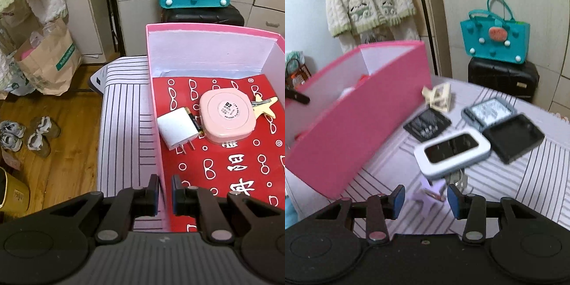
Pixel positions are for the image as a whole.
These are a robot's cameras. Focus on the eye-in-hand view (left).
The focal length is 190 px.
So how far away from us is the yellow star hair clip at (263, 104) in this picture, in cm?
24.5 centimetres
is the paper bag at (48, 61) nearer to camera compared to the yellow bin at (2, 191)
no
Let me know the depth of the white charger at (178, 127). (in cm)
24.3 centimetres
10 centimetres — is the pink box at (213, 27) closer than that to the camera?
no
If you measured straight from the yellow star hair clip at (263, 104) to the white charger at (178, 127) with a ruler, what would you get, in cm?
13.8 centimetres
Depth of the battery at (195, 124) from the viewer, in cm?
25.5 centimetres
